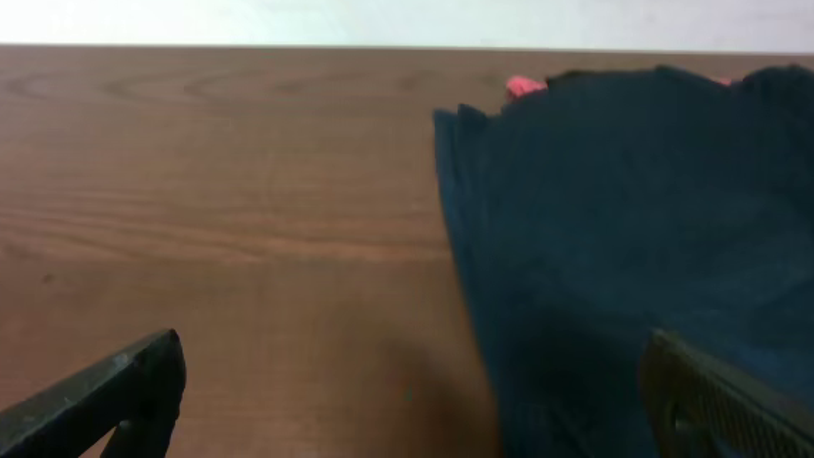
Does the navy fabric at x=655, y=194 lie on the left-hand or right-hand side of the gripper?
Pretty sure it's right.
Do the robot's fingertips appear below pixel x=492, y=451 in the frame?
No.
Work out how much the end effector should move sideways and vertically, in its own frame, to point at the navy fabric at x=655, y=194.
It's 18.8cm to the right and 7.2cm down.
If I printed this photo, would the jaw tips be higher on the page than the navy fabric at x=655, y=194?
No.
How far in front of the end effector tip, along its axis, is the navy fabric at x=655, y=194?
Estimated 25.2cm.
